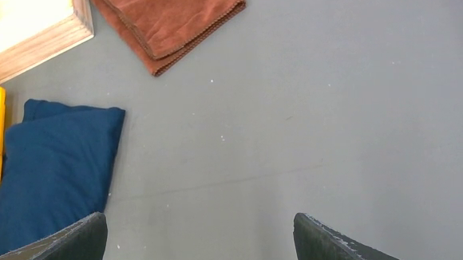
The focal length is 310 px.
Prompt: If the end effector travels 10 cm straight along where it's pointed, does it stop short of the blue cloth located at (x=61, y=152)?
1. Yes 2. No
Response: 1

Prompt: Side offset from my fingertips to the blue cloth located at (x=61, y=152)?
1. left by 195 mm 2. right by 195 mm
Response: 1

